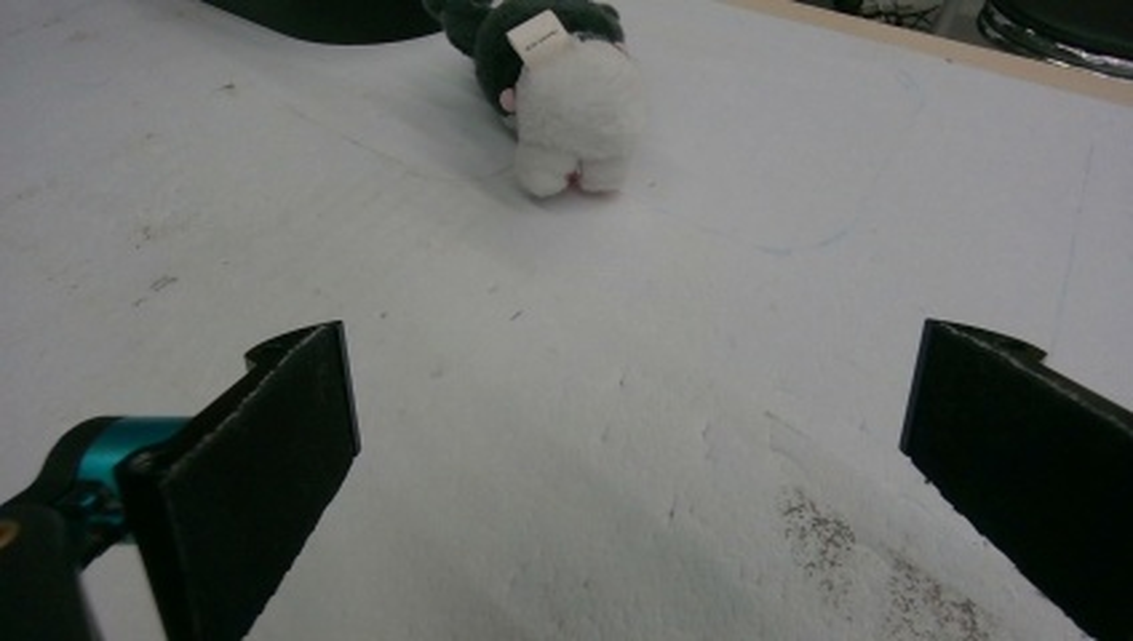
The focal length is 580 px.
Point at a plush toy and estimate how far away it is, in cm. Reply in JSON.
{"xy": [565, 94], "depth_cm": 19.8}
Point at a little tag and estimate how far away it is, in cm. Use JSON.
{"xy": [541, 38], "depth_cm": 19.7}
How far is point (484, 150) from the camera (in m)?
0.257
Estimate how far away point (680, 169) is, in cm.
24.6
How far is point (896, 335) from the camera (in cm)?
18.6
